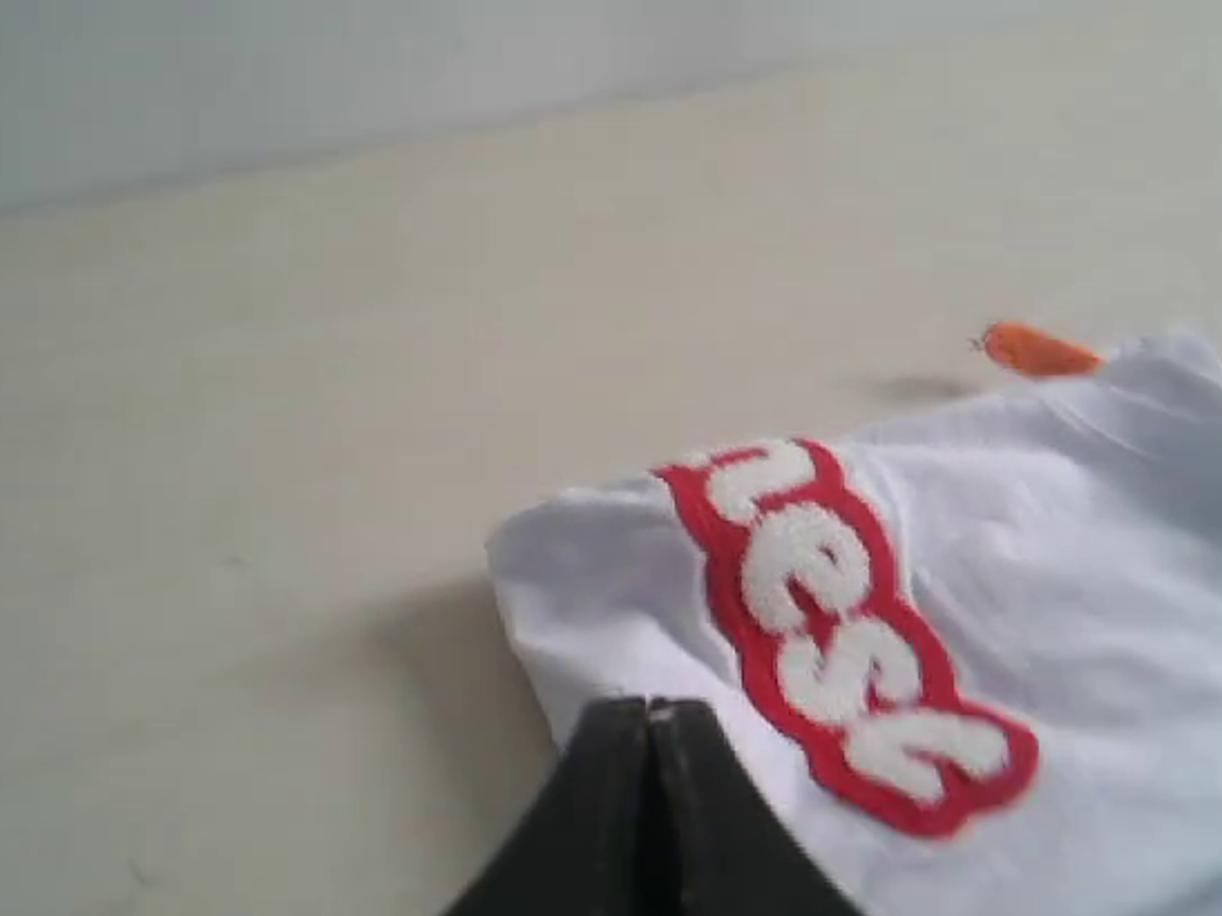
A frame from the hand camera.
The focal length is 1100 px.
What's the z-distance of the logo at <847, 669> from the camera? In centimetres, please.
It's 35.3 cm away.
